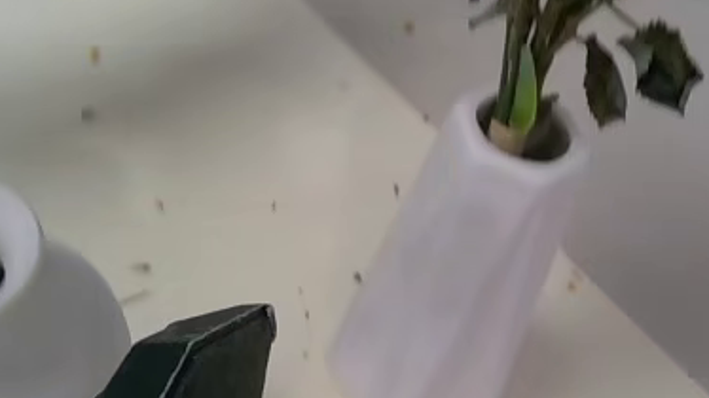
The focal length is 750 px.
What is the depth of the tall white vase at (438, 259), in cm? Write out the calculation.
Real size ~ 5.8 cm
Edge pixels: (385, 240), (536, 296)
Size in the image = sqrt((536 - 385)**2 + (296 - 240)**2) = 161 px
Distance from the camera = focal length * real size / size in the image = 750 * 5.8 / 161 = 27.0 cm
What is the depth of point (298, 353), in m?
0.332
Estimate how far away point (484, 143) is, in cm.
23.0
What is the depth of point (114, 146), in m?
0.371
